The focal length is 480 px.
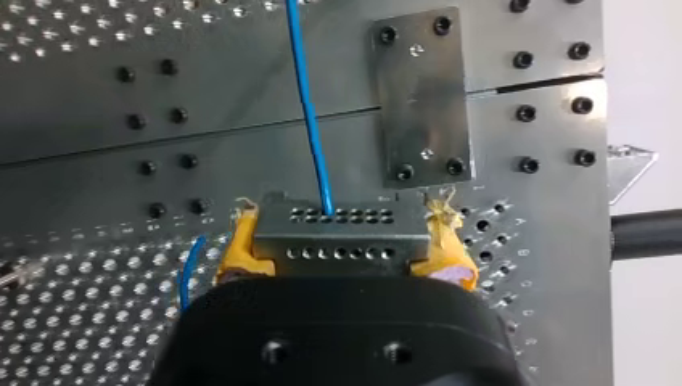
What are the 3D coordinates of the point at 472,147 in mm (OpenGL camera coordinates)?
(80, 31, -290)

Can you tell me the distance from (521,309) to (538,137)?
0.110 m

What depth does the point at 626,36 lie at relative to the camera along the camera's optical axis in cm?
29.0

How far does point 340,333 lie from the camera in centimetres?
7.7

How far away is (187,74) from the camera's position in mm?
310

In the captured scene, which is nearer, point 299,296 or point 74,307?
point 299,296

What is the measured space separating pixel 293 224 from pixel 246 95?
0.672 feet

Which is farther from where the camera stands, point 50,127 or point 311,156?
point 50,127

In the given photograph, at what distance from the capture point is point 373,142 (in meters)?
0.300

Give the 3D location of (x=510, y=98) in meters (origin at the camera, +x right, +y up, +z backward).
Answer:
(0.100, 0.058, -0.281)

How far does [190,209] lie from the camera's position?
1.083 ft

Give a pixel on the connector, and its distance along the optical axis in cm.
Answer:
(338, 235), 11.7 cm

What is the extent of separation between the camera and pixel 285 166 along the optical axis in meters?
0.313

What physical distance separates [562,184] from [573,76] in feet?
0.204

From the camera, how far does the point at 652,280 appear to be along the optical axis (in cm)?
32.3

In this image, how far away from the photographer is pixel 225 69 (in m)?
0.305

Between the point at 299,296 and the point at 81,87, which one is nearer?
the point at 299,296

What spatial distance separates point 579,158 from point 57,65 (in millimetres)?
337
